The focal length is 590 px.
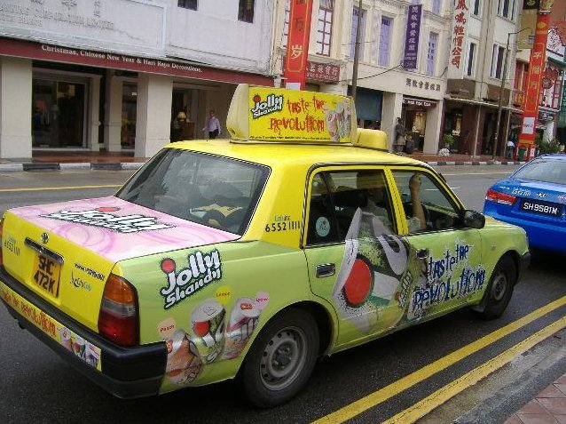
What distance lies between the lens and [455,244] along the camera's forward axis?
459 centimetres

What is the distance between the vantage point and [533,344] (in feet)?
16.4

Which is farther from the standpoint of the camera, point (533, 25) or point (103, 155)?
point (533, 25)

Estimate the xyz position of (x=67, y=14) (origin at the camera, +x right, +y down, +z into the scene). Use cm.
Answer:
(-617, -564, 1688)

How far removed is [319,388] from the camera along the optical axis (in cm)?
391

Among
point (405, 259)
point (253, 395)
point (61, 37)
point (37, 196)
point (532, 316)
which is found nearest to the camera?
point (253, 395)

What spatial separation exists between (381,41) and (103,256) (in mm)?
27587

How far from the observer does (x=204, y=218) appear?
3.54 meters

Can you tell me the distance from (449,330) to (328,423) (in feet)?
6.95

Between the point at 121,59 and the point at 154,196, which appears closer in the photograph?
the point at 154,196

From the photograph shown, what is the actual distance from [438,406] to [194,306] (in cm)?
184

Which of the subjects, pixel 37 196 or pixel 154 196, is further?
pixel 37 196

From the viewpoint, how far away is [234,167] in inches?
149

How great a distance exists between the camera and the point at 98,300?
2.86 meters

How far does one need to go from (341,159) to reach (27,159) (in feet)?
48.0

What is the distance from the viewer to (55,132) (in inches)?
779

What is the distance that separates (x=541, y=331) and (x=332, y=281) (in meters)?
2.79

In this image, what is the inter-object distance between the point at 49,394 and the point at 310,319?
1647 mm

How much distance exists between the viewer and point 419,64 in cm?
3120

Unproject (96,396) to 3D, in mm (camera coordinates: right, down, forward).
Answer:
(-1132, 1119, 3570)

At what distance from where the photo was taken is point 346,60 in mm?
26234

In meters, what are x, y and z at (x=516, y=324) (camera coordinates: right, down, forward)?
(2.18, 1.05, 5.48)

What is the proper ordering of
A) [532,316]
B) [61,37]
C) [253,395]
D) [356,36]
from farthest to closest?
[356,36]
[61,37]
[532,316]
[253,395]
